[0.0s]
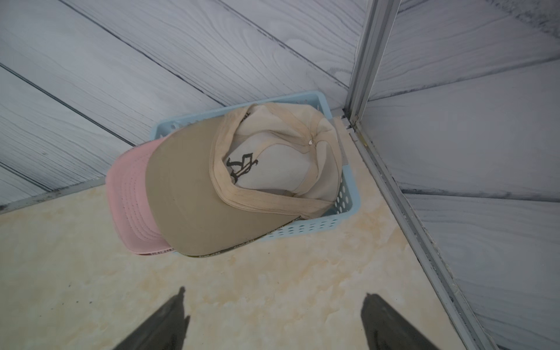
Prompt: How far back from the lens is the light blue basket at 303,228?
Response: Roughly 0.274 metres

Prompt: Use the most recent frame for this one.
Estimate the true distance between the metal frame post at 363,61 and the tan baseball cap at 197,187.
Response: Roughly 0.327 metres

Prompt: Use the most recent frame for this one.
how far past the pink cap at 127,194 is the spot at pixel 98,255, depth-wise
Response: Roughly 0.070 metres

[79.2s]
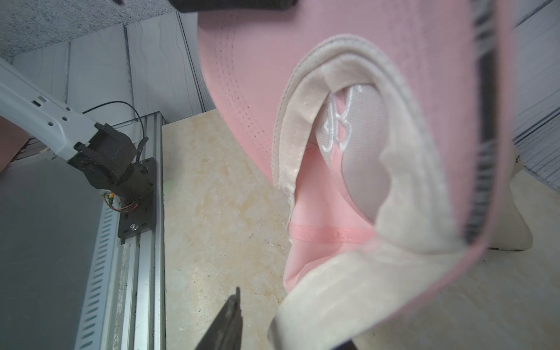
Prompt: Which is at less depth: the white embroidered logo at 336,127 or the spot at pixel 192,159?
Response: The white embroidered logo at 336,127

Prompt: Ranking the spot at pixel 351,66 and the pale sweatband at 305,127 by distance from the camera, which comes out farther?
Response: The pale sweatband at 305,127

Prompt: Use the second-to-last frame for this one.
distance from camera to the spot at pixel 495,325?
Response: Roughly 0.244 metres

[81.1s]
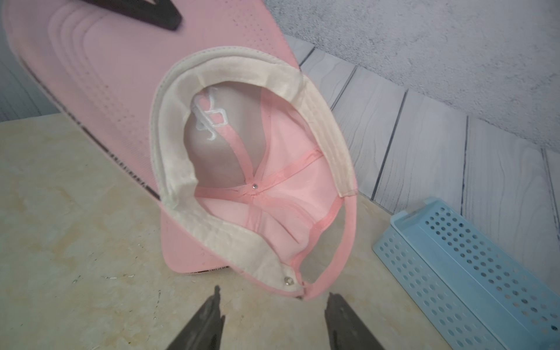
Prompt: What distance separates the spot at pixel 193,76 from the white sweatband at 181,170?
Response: Roughly 0.073 metres

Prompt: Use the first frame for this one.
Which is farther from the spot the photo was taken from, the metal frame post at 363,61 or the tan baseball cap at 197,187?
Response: The metal frame post

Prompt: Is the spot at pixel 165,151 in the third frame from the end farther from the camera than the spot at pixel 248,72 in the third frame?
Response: Yes

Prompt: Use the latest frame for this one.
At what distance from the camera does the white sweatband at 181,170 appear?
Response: Roughly 0.142 metres

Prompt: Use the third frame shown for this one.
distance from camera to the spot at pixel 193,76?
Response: Roughly 0.158 metres

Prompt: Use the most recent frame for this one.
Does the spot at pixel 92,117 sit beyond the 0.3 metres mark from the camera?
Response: No

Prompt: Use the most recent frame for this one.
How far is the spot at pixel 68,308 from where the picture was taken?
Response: Roughly 0.243 metres

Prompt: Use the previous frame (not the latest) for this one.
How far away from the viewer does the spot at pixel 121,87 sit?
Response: Roughly 0.543 metres

